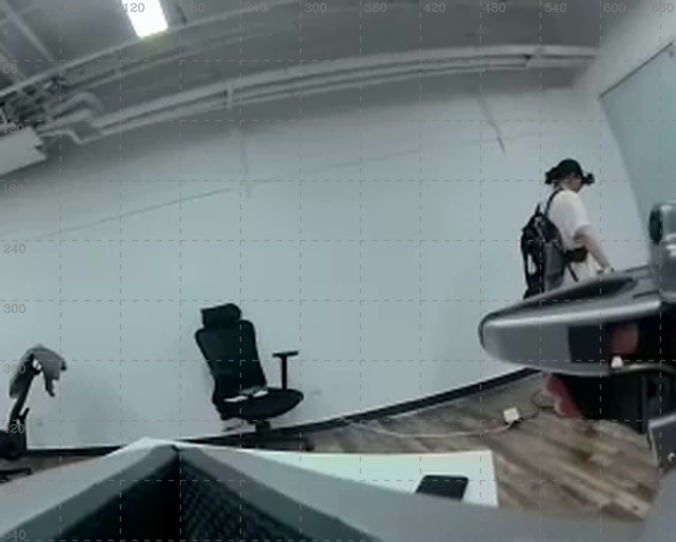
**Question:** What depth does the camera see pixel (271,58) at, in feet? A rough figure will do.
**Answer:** 11ft

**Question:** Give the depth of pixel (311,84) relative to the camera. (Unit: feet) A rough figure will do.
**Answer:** 10ft

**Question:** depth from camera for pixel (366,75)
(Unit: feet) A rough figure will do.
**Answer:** 10ft

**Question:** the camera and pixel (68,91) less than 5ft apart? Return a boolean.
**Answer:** false

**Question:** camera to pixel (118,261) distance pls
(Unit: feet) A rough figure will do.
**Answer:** 9ft

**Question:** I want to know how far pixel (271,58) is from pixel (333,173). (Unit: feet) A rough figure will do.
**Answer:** 4ft

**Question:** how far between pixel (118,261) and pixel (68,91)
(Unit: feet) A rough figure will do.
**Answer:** 5ft

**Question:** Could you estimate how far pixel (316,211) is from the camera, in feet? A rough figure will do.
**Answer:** 11ft

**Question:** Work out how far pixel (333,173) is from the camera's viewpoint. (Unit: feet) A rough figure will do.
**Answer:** 11ft

